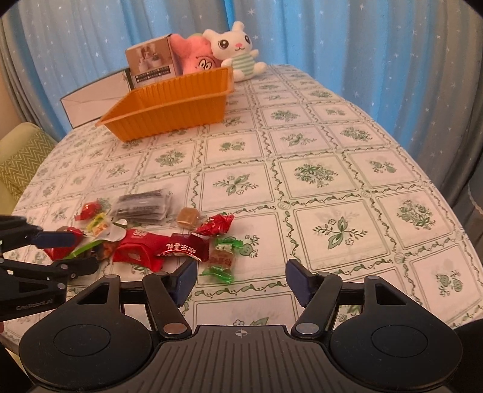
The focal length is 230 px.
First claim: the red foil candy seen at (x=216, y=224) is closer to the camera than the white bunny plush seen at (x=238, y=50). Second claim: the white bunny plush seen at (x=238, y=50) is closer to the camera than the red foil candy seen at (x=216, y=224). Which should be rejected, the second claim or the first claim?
the second claim
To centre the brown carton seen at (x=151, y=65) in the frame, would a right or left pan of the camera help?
left
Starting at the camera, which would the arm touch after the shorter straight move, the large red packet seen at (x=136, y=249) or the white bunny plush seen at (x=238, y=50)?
the large red packet
